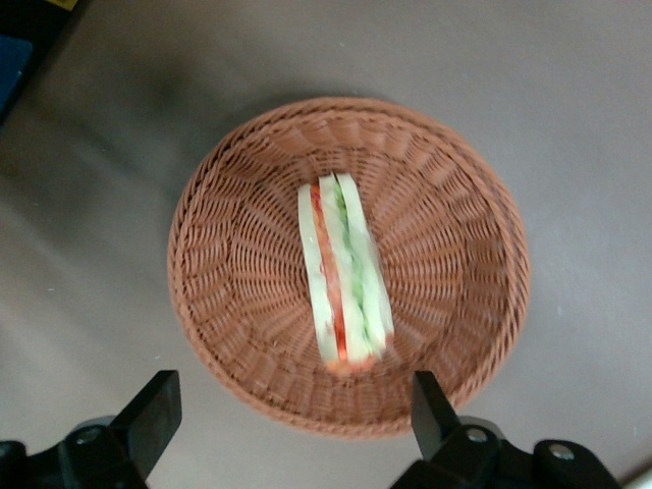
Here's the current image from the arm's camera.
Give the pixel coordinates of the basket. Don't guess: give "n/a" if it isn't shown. (225,306)
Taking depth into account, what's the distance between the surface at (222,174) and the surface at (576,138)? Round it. 11 inches
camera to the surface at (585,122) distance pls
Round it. 12 inches
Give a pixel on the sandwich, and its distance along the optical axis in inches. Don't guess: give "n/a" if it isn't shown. (343,274), 11 inches
